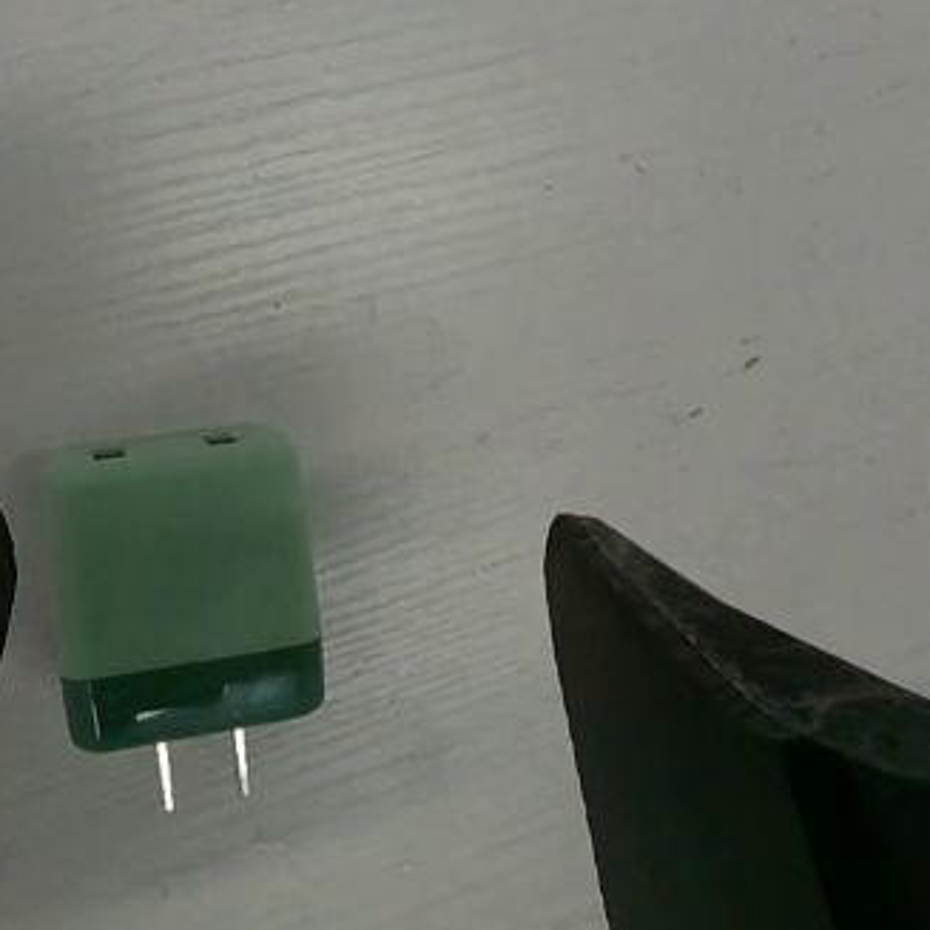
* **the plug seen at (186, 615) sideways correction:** 1.4 centimetres left
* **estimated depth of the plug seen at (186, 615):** 16.9 centimetres
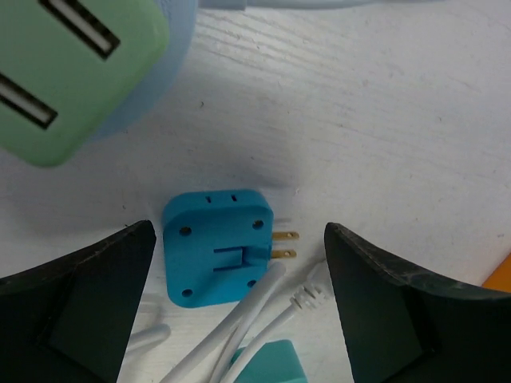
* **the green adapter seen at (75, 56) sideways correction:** 2.5 centimetres left
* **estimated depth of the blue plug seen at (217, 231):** 15.4 centimetres
